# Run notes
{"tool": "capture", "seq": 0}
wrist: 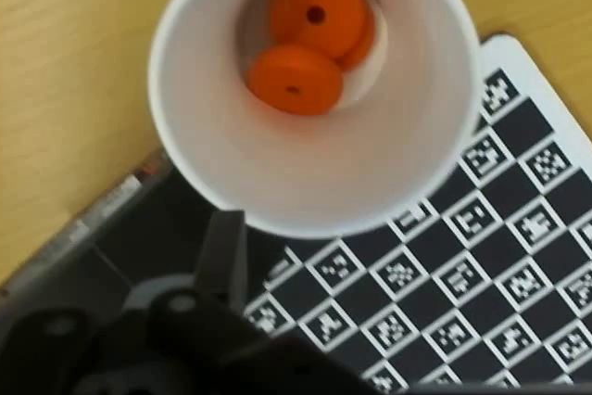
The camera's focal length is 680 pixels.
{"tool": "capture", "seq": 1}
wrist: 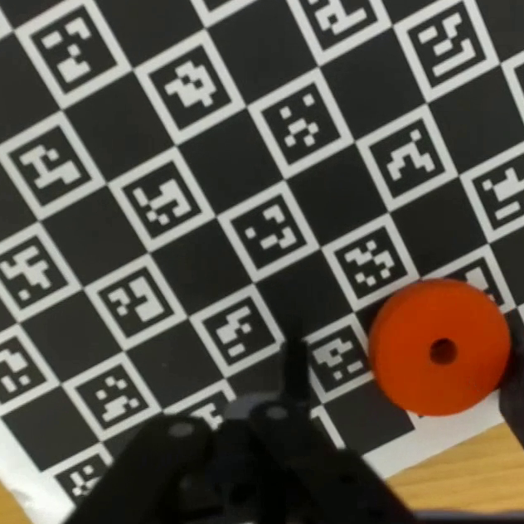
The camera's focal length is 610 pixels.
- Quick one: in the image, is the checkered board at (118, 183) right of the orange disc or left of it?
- Left
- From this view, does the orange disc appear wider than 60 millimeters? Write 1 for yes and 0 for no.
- 0
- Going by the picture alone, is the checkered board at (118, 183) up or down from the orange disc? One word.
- Up
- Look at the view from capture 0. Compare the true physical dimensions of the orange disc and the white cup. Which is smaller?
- The orange disc
